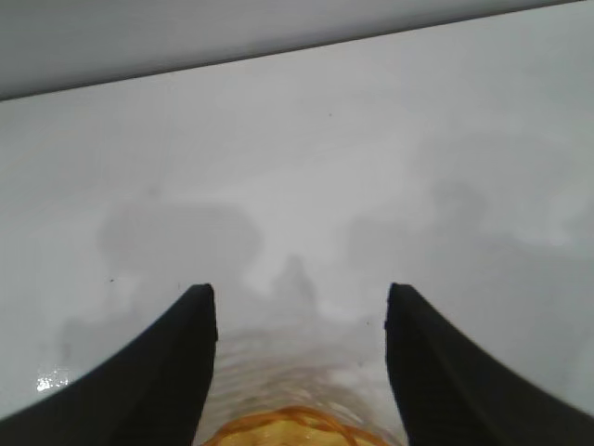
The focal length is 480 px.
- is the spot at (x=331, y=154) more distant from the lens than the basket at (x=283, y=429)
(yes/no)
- Yes
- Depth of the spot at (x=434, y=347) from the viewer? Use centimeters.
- The spot at (x=434, y=347) sits about 9.0 centimeters away.
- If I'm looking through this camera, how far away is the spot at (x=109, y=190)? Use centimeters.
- 27.1 centimeters, roughly.
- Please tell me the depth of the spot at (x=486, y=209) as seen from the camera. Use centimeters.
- The depth is 27.3 centimeters.
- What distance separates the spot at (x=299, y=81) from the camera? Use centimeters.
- The spot at (x=299, y=81) sits about 30.5 centimeters away.
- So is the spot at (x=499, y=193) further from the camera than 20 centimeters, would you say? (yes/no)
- Yes
